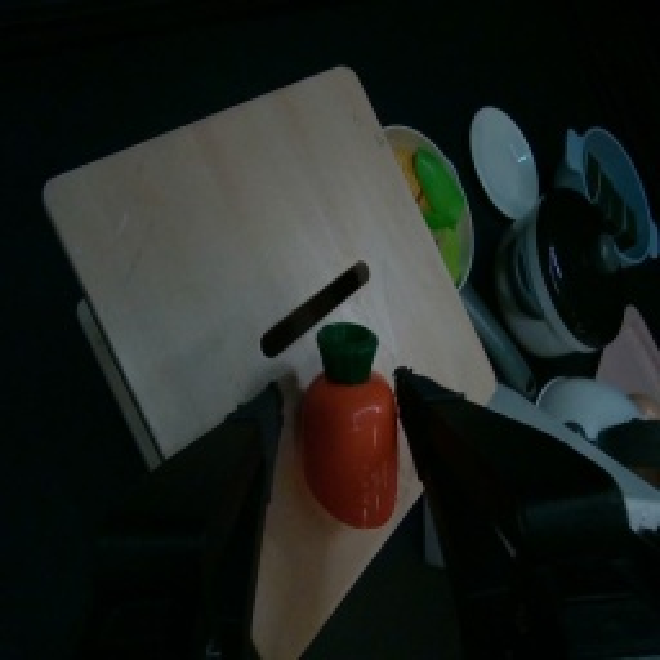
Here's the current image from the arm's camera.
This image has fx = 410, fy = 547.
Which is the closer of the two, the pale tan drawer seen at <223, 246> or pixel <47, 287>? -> pale tan drawer seen at <223, 246>
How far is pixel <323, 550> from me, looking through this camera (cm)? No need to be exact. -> 15
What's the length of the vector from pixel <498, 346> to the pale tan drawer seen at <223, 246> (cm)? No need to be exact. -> 26
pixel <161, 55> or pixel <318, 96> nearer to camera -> pixel <318, 96>
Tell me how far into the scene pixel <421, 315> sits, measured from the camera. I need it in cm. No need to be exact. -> 19
